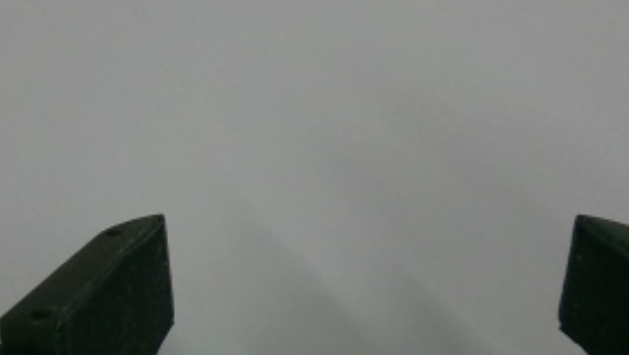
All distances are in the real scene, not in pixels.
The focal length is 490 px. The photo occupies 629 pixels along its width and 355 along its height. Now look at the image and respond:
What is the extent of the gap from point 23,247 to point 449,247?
0.390ft

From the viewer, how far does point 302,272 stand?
135mm

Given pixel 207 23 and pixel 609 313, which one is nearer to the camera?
pixel 609 313

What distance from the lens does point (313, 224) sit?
0.143m

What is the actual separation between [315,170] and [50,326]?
3.99 inches

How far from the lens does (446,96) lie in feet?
0.572

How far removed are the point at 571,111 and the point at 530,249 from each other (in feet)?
0.201

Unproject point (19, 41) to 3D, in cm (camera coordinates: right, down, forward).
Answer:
(-10.3, -4.7, 17.6)

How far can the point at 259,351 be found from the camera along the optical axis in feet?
0.402

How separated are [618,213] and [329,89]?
0.102 meters

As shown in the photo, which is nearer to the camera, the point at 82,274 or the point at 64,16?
the point at 82,274

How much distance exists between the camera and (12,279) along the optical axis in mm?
129

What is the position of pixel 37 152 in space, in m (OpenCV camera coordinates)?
(-0.084, -0.007, 0.151)

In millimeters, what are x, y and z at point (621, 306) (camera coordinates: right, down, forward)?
(51, 21, 79)

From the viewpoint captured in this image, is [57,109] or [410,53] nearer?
[57,109]

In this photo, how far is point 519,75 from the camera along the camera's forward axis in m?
0.183

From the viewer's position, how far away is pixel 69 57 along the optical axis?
0.173 meters

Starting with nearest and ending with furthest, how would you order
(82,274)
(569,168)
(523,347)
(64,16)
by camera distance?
(82,274) → (523,347) → (569,168) → (64,16)

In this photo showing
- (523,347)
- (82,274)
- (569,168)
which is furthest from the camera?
(569,168)

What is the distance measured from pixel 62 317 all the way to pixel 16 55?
144 mm

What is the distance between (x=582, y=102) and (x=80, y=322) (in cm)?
17.7

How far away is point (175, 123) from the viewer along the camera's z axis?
6.32 inches

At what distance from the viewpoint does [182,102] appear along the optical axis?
16.5cm
